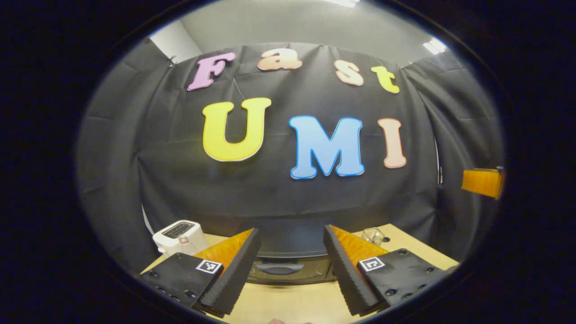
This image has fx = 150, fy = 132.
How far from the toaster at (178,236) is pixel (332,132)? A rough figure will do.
roughly 82 centimetres
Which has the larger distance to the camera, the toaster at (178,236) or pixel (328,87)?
It's pixel (328,87).
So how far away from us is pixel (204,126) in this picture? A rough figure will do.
61 centimetres from the camera.
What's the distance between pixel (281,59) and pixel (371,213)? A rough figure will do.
roughly 114 centimetres
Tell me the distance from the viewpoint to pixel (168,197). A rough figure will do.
Around 60 centimetres.
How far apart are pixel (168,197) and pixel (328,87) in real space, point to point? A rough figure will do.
About 115 centimetres apart.
